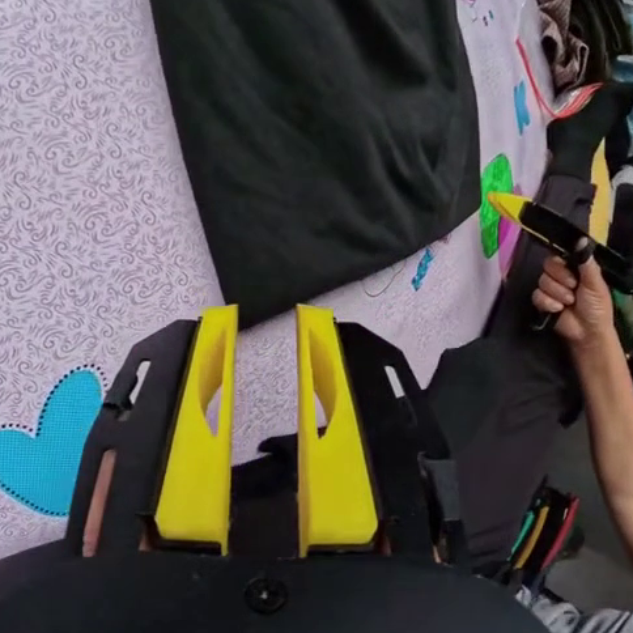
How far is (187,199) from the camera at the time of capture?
0.193m

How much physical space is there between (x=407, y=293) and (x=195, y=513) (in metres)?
0.322

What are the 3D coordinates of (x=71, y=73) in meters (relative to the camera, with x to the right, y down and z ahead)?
(-0.114, -0.120, 0.128)

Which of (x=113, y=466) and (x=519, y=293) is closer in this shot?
(x=113, y=466)

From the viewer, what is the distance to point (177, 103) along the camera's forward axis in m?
0.168

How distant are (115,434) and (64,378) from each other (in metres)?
0.133

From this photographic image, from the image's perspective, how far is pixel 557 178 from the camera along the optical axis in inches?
24.59

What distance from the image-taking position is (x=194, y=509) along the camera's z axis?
62mm

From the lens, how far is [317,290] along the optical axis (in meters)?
0.261

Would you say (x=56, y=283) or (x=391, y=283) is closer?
(x=56, y=283)

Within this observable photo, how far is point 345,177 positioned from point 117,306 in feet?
0.559

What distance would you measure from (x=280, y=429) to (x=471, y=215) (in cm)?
30.9

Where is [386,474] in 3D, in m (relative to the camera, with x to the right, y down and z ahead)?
(0.016, 0.033, 0.074)

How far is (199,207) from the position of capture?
0.645ft

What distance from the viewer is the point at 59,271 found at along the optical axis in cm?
15.4

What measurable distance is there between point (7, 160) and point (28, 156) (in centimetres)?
1.1

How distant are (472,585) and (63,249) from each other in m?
0.201

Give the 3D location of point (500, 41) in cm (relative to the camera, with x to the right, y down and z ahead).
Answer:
(29.3, -40.3, 42.7)

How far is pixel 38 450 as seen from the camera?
0.164 meters

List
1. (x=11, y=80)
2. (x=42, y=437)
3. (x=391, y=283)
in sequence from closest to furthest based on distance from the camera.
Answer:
1. (x=11, y=80)
2. (x=42, y=437)
3. (x=391, y=283)

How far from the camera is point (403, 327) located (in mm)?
367

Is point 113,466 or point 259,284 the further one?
point 259,284

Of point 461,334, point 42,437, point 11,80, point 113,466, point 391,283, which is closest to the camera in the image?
point 113,466
